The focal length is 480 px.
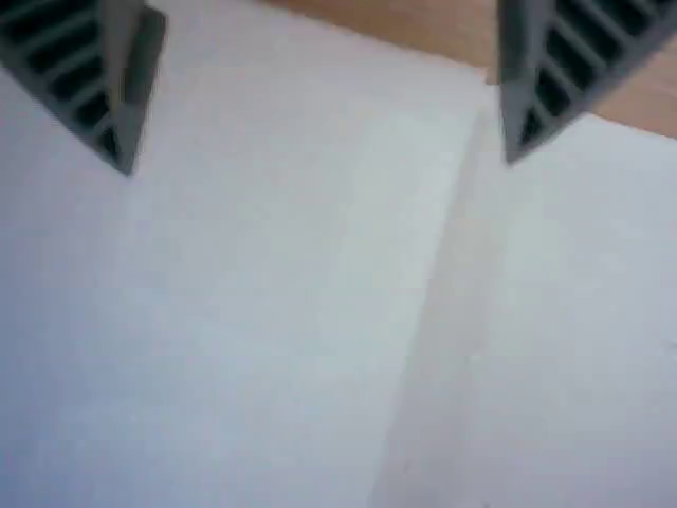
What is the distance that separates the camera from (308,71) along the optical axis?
0.18 metres

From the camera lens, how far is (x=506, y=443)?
212mm

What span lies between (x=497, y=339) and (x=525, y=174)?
69 mm

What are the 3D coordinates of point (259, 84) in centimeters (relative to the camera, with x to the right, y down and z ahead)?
(-2.6, -6.4, 18.8)

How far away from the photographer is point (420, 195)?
0.19 meters

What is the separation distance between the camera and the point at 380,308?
0.20m

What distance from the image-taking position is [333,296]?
20.5cm

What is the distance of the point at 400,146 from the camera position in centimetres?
18.9

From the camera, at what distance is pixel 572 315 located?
19.8 cm

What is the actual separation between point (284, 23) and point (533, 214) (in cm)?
12.1

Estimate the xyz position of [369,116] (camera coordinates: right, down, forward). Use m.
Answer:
(0.017, -0.051, 0.187)

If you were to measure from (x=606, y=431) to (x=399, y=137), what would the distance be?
0.504ft

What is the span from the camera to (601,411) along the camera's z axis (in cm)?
20.5

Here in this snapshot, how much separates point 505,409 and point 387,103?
0.453 feet
